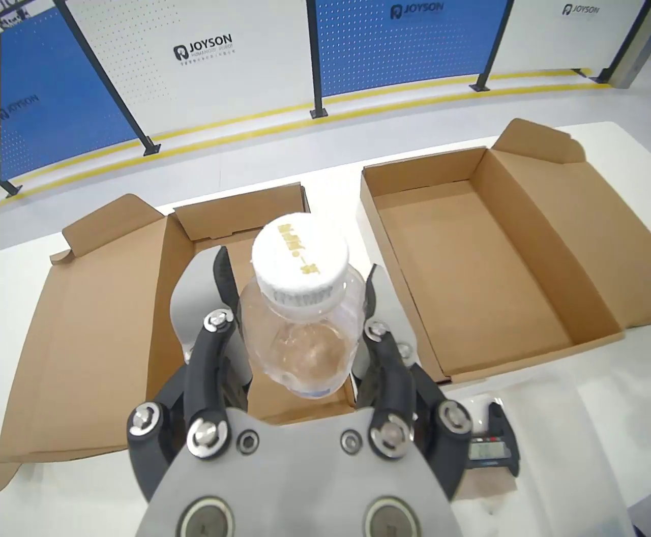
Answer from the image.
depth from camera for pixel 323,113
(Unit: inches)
80.1 in

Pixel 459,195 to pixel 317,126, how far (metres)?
1.852 m

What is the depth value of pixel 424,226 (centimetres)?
39.6 cm

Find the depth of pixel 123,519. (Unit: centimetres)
24.8 cm

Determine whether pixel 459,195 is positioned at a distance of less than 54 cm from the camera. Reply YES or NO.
YES

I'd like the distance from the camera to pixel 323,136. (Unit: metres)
1.867 m

